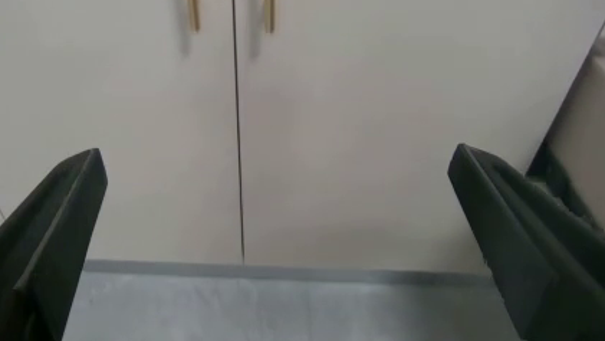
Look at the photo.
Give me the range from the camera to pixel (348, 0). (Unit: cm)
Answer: 52.4 centimetres.
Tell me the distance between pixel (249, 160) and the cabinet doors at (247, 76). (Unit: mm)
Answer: 136 millimetres.
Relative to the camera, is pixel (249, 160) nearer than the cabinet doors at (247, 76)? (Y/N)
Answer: N.
